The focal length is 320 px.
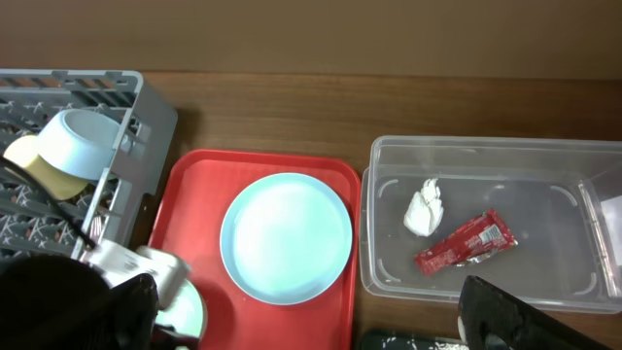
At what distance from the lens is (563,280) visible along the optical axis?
0.40 metres

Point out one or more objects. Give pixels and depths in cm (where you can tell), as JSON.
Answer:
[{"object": "red wrapper", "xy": [466, 244], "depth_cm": 41.2}, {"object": "white napkin", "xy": [425, 208], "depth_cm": 41.6}, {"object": "clear tub", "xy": [389, 283]}]

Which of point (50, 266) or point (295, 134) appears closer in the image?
point (50, 266)

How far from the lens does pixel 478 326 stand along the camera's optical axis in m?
0.09

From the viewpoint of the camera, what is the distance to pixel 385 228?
0.45 m

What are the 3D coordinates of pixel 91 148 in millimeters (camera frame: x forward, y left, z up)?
(415, 287, 34)

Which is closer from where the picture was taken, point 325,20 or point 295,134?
point 325,20

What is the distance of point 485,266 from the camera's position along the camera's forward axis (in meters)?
0.41

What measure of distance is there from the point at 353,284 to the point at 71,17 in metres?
0.61

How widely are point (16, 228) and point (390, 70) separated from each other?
65.6cm

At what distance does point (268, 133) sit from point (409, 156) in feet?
0.77

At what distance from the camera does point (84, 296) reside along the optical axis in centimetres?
16.7

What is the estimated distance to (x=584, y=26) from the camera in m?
0.43

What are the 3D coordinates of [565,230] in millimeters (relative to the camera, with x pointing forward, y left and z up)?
(423, -348, -77)

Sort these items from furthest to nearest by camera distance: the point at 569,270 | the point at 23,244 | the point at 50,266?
the point at 23,244, the point at 569,270, the point at 50,266

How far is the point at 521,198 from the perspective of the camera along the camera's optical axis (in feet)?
1.46

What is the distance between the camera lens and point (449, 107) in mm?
521

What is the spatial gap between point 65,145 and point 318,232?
1.168ft
